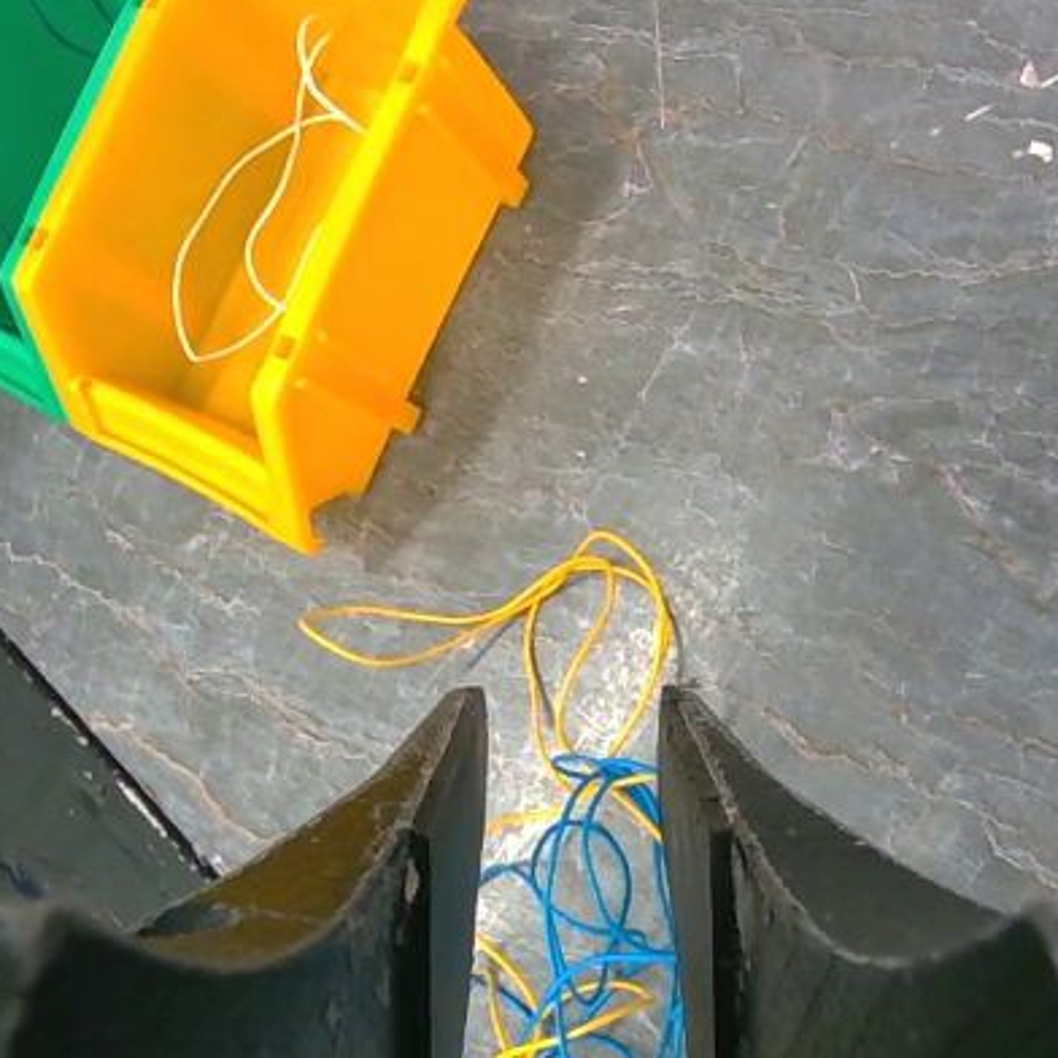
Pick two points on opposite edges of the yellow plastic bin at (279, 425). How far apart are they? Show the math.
Actual size ≈ 13.3 cm
Edge pixels: (85, 119), (454, 293)
Size in the image = sqrt((454 - 85)^2 + (293 - 119)^2) = 408 px
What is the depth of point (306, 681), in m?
0.38
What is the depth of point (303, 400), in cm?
31.6
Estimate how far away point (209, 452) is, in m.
0.35
